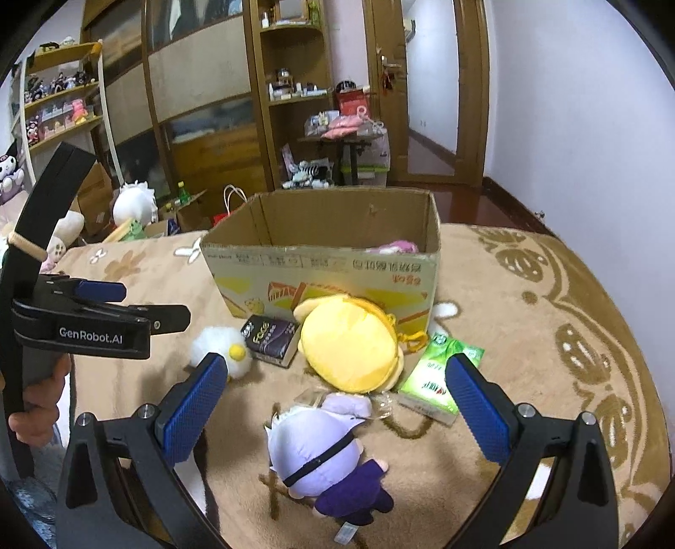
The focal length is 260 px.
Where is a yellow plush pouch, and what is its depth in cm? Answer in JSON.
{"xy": [350, 346], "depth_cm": 20.6}
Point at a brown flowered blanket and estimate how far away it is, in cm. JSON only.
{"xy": [514, 294], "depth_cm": 28.3}
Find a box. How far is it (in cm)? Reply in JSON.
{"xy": [287, 248], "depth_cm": 22.0}
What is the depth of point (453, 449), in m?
0.166
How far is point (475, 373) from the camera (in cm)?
8.4
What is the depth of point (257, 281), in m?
0.261
